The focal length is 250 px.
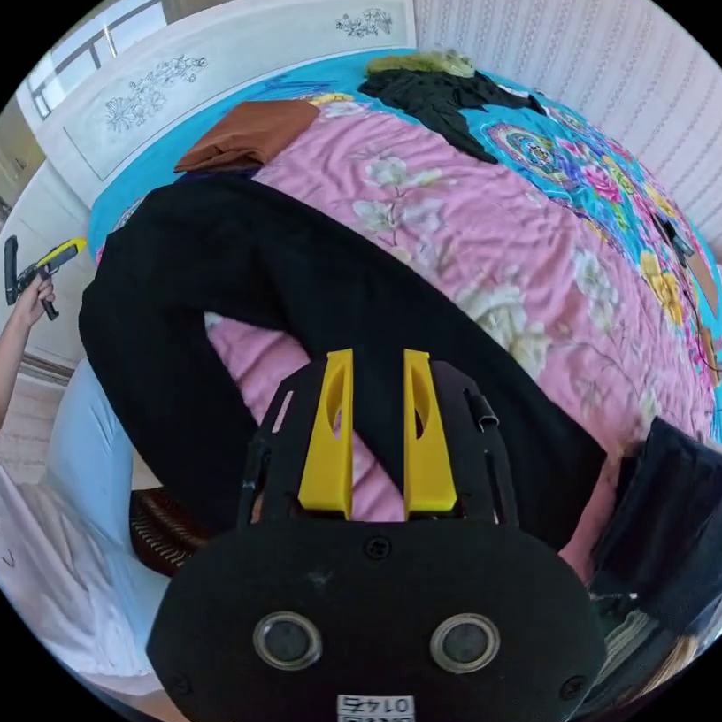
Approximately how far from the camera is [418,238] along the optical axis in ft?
1.203

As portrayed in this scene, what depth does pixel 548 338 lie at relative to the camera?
31.0 cm

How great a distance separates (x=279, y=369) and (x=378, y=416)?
0.481ft

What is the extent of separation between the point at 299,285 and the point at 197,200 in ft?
1.070

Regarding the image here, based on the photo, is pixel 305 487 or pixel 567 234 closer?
pixel 305 487

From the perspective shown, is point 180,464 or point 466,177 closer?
point 180,464

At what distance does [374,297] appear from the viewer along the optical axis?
32.7 cm

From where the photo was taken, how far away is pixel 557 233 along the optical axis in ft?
1.141

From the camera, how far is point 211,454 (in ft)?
0.973

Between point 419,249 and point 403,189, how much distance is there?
0.140 metres

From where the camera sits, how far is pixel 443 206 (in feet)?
1.217

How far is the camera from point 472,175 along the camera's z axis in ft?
1.279

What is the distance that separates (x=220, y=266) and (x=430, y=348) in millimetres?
337

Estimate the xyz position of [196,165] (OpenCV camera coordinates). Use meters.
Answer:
(-0.397, -0.449, 0.401)

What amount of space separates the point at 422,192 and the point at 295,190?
0.791 ft

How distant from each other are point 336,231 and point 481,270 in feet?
0.773

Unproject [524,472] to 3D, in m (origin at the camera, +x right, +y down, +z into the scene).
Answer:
(0.209, 0.147, 0.260)

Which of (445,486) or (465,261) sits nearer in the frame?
(445,486)

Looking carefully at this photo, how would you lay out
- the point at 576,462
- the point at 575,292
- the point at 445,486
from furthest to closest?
the point at 575,292, the point at 576,462, the point at 445,486

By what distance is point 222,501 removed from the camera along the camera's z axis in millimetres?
283

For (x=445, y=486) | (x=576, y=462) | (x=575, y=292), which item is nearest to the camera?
(x=445, y=486)

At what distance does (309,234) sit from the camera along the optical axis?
1.174ft

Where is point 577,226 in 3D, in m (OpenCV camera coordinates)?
(0.466, -0.292, 0.359)
